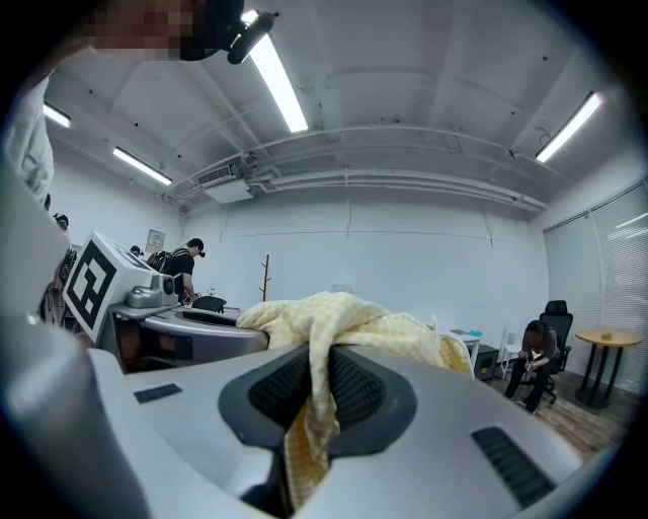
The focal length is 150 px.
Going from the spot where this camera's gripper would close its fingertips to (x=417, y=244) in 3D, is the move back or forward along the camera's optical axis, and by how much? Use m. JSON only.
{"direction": "forward", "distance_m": 1.873}

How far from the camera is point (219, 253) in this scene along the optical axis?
8.853ft

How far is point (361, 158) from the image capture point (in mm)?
2225

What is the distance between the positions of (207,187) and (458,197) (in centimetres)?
439.5

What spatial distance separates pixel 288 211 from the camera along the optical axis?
2518mm

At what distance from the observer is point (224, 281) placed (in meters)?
2.550

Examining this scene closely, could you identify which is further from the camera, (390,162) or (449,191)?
(390,162)

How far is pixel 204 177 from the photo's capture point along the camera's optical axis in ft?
6.530

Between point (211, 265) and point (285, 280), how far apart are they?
69.39 inches

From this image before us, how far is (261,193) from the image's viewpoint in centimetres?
273.0

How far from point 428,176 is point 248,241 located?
9.712 feet

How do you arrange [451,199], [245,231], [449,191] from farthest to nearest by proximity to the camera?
[245,231]
[451,199]
[449,191]

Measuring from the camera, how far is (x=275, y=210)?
101.42 inches

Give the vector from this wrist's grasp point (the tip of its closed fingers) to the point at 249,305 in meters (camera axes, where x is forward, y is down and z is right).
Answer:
(2.249, 0.627, -1.238)

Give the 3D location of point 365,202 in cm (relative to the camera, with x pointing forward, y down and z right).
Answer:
(225.7, -98.9, 64.5)

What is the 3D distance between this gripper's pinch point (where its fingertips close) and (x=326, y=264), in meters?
2.111

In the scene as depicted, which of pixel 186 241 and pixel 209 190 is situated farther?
pixel 186 241

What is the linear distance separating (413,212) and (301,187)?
1739mm

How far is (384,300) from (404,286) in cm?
34.2

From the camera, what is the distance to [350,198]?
7.615 ft

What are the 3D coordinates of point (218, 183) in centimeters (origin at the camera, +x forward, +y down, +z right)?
(215.0, -140.6, -183.8)

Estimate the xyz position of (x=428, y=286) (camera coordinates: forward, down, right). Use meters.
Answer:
(1.853, 0.295, 1.445)

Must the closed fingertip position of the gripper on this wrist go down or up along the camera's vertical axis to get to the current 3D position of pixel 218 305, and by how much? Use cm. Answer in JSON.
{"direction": "down", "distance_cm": 16.2}

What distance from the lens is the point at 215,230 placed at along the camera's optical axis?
2.854 m

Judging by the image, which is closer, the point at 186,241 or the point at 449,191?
the point at 449,191

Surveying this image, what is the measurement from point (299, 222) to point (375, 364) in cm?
251.3

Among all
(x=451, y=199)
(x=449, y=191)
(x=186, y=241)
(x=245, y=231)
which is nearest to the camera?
(x=449, y=191)
